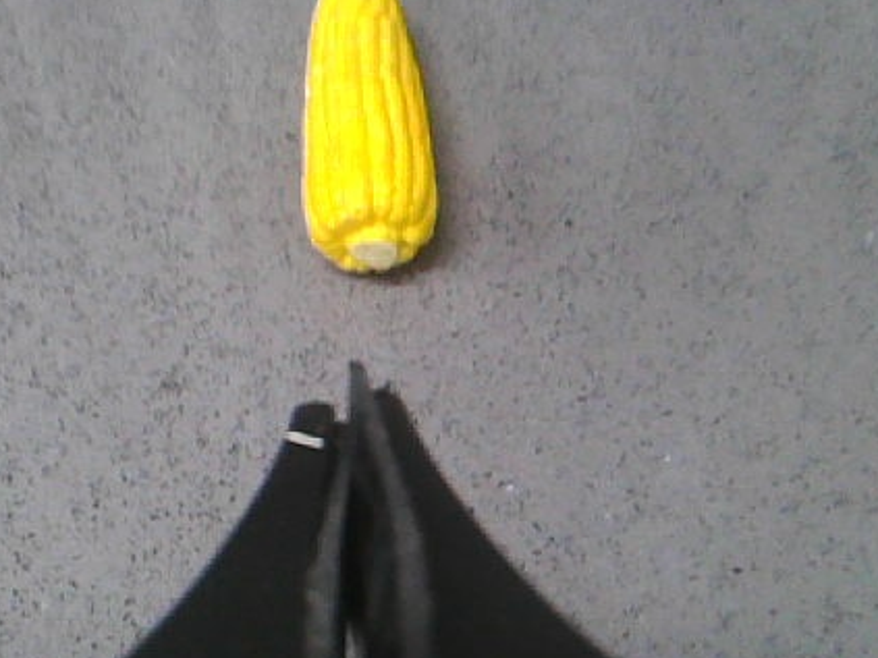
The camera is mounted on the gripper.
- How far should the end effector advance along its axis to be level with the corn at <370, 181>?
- 25.5 centimeters along the approach axis.
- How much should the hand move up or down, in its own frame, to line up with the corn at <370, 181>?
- Move the gripper 5.5 centimeters down.
